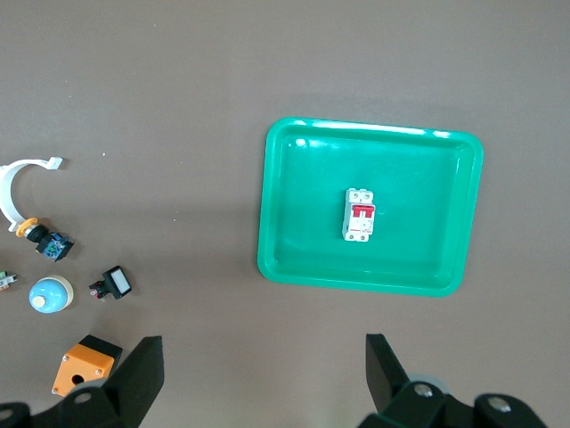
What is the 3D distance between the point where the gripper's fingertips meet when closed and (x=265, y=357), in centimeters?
49.2

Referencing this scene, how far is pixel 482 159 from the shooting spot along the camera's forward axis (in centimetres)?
52.5

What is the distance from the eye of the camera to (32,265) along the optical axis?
604 mm

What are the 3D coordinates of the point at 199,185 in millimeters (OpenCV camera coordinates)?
(-146, -50, 570)

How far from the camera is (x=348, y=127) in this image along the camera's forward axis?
1.731 feet

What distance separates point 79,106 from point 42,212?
0.637 ft

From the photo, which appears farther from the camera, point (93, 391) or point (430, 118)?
point (430, 118)

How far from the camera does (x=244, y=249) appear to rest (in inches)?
23.04

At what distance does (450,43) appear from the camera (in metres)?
0.521

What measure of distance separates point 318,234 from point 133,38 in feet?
1.408

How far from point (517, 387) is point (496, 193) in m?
0.352

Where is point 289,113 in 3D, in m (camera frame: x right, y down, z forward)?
(0.004, -0.161, 0.547)

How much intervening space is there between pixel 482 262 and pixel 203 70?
55.2cm

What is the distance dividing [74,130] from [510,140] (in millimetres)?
705

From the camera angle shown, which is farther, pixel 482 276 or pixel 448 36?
pixel 482 276

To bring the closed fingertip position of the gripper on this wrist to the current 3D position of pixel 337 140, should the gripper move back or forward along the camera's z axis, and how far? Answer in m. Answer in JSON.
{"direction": "forward", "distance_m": 0.387}

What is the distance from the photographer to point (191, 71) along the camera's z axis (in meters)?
0.542

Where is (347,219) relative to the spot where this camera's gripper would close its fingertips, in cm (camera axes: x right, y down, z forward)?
(10.3, -5.3, 36.1)

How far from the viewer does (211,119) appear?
55.3cm

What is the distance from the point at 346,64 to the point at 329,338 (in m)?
0.456

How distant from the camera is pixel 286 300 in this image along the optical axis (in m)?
0.597

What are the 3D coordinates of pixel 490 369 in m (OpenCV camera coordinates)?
(0.359, 0.272, 0.603)

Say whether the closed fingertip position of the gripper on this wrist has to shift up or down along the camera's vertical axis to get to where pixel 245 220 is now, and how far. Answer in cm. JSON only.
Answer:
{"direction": "up", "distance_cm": 5.1}

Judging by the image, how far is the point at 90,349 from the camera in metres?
0.588

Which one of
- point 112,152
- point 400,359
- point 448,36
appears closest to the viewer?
point 448,36

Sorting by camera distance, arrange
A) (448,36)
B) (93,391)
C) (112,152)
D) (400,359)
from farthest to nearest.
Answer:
1. (400,359)
2. (112,152)
3. (448,36)
4. (93,391)

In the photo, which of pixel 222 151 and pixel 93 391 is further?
pixel 222 151
